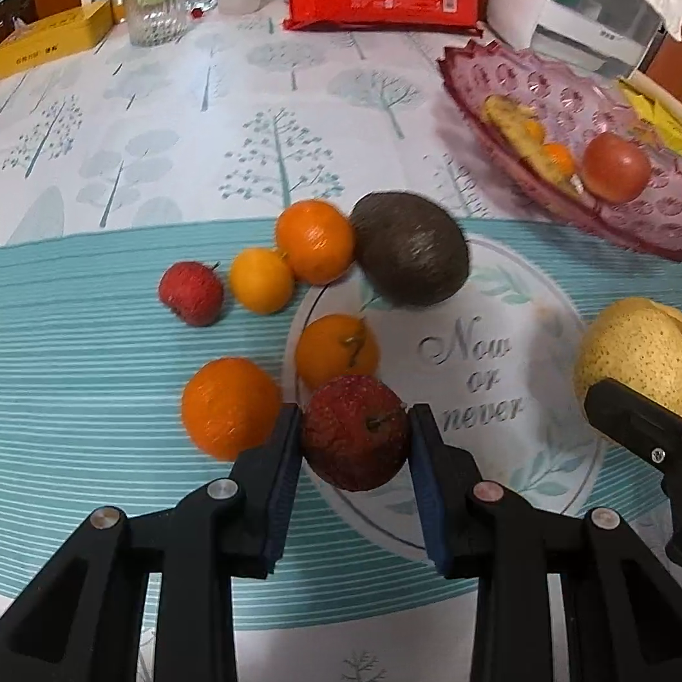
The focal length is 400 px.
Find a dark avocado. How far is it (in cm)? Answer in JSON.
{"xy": [409, 247], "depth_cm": 18.7}
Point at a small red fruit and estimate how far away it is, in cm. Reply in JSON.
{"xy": [191, 288], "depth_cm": 17.7}
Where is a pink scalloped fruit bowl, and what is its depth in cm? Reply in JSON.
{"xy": [667, 221], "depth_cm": 25.9}
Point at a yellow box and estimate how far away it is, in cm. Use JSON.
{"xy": [69, 31], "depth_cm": 31.8}
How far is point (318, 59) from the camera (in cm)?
35.7
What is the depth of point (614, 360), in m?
0.117
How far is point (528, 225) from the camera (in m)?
0.275
